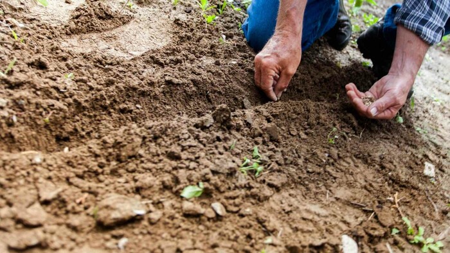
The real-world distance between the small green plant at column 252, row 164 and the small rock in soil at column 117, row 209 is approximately 10.1 in.
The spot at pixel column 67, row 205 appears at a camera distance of 26.2 in.
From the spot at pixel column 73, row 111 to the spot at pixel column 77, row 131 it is 1.6 in.
